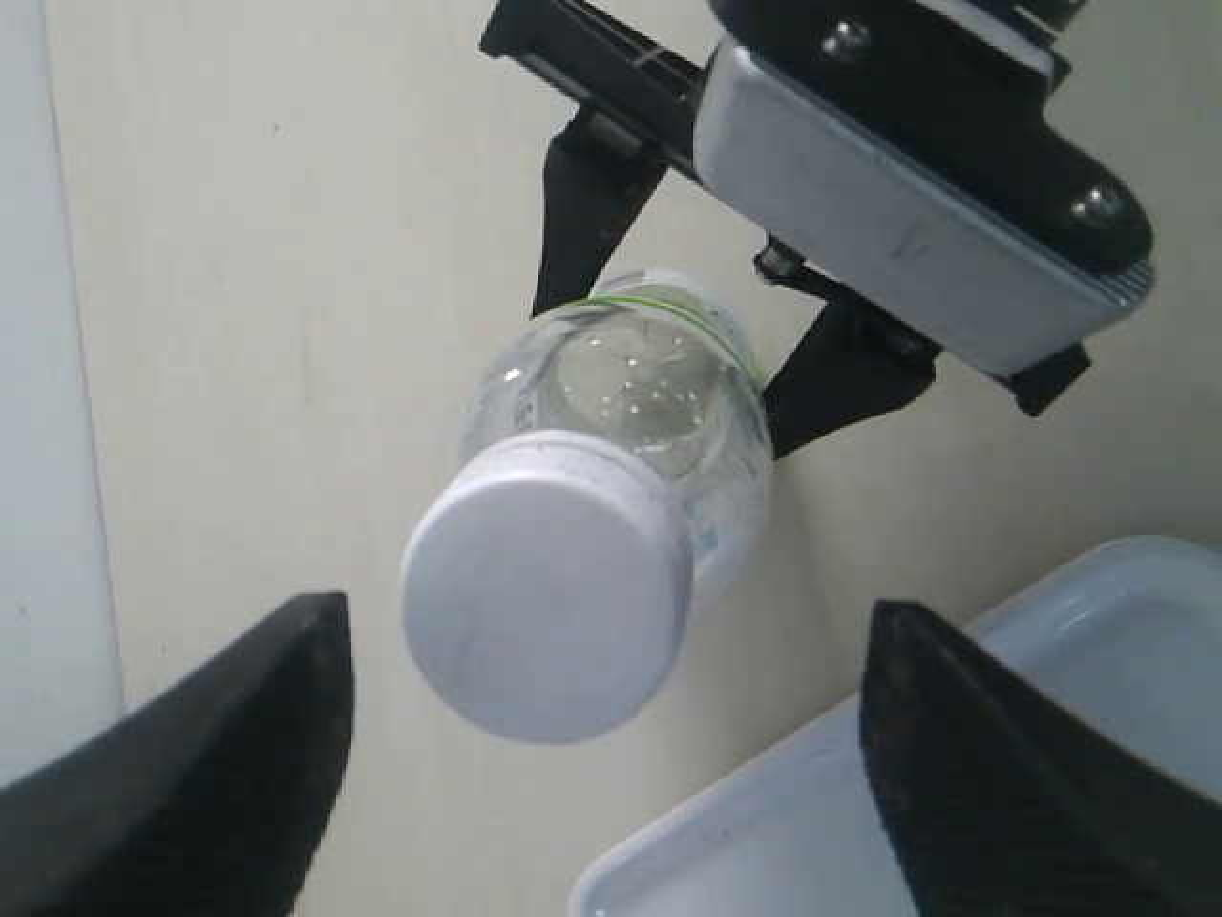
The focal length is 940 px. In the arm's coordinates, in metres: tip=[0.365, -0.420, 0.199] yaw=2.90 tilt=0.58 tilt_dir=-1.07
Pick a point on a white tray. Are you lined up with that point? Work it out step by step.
White tray: pixel (1117, 635)
Spot straight below the gripper: (620, 666)
Offset right in the image: about 0.072 m
Offset up in the image: about -0.024 m (as if seen from straight overhead; perspective puts the point's pixel above the landing spot)
Image right, in the arm's axes = (cos(yaw), sin(yaw)) = (cos(2.90), sin(2.90)) = (-0.971, 0.239)
Image up, in the arm's axes = (-sin(yaw), cos(yaw)) = (-0.239, -0.971)
Move = offset right * image right + offset up * image up = 0.072 * (-0.971, 0.239) + (-0.024) * (-0.239, -0.971) = (-0.064, 0.041) m
Goal = tip + move = (0.365, -0.420) + (-0.064, 0.041) = (0.301, -0.379) m
Length of the move = sqrt((-0.064)^2 + 0.041^2) = 0.076 m
Lined up (within 0.02 m)? 0.076 >= 0.02, so no
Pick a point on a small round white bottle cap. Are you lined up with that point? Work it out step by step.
Small round white bottle cap: pixel (548, 564)
Spot straight below the gripper: (620, 666)
Offset right in the image: about -0.006 m
Offset up in the image: about 0.013 m
Image right, in the arm's axes = (cos(yaw), sin(yaw)) = (cos(2.90), sin(2.90)) = (-0.971, 0.239)
Image up, in the arm's axes = (-sin(yaw), cos(yaw)) = (-0.239, -0.971)
Move = offset right * image right + offset up * image up = -0.006 * (-0.971, 0.239) + 0.013 * (-0.239, -0.971) = (0.003, -0.014) m
Goal = tip + move = (0.365, -0.420) + (0.003, -0.014) = (0.368, -0.434) m
Length of the move = sqrt(0.003^2 + (-0.014)^2) = 0.014 m
Lined up (within 0.02 m)? 0.014 < 0.02, so yes
